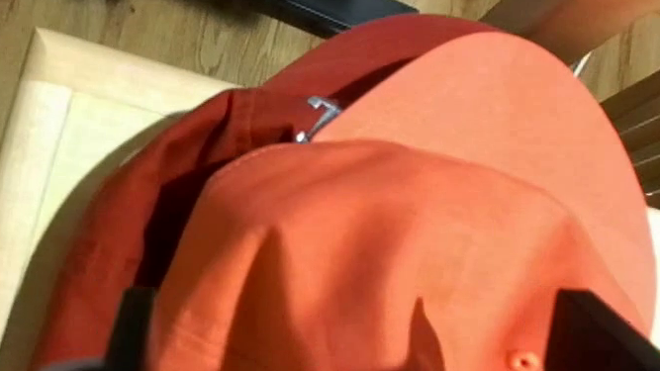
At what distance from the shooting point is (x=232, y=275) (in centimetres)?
20.2

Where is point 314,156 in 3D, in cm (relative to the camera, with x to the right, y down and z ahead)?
(-0.5, -0.9, 22.3)

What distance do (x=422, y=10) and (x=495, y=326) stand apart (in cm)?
105.5

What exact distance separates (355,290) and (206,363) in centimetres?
4.8

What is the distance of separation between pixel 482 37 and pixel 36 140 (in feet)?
0.586

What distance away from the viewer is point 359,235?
0.202m

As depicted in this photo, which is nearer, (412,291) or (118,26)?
(412,291)

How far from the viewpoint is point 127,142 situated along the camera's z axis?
288 mm

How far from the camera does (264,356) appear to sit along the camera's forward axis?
7.69 inches

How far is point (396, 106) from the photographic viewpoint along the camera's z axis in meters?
0.262

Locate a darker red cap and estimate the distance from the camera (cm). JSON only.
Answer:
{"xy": [114, 228], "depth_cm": 24.4}

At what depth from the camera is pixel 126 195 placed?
0.811 feet

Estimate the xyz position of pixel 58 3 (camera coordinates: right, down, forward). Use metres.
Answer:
(-0.398, -0.269, 1.039)

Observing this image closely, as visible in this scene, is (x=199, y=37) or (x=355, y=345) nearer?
(x=355, y=345)

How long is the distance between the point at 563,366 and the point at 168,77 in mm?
200

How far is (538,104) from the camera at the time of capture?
0.302 meters

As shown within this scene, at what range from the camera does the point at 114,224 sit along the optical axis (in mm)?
244

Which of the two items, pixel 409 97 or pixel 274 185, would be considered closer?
pixel 274 185
